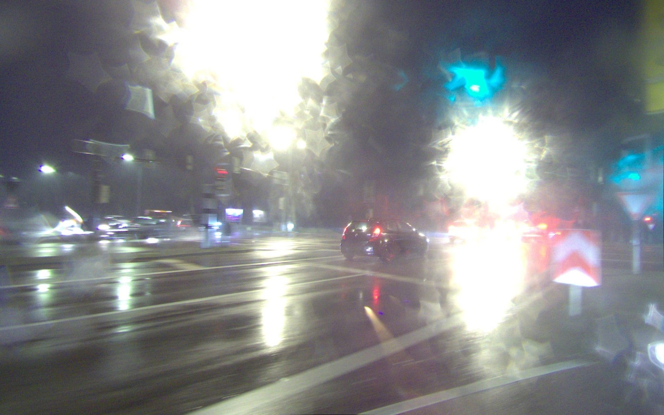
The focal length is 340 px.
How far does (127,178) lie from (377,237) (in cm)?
6977

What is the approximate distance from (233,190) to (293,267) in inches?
1718

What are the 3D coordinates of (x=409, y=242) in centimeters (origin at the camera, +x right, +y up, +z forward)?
(281, -116, 1268)

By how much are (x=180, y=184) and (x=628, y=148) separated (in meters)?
60.7

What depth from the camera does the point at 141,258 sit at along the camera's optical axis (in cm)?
1098

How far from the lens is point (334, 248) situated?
36.4 ft

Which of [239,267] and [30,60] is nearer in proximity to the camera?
[30,60]

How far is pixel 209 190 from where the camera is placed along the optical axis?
14.0 m

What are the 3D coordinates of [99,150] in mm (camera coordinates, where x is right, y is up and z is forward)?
(-15686, 3827, 22737)

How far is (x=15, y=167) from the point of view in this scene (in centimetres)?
1934

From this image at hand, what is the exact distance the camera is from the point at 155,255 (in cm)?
1158

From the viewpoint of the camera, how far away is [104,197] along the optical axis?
22.8 metres

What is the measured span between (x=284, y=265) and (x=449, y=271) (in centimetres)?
462

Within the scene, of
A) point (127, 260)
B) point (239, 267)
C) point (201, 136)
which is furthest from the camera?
point (201, 136)

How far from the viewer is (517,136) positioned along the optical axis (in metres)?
5.27

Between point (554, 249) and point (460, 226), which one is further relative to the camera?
point (460, 226)

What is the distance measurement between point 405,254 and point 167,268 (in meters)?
7.94

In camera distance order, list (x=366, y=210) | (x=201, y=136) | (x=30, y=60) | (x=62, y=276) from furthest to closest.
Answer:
(x=366, y=210) → (x=201, y=136) → (x=62, y=276) → (x=30, y=60)

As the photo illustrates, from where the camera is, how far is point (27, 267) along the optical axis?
920 centimetres

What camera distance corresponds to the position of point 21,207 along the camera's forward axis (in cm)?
1960

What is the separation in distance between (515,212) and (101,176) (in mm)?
25458

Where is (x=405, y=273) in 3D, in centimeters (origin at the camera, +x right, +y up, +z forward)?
(183, -157, 873)

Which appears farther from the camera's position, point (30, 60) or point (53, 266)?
point (53, 266)
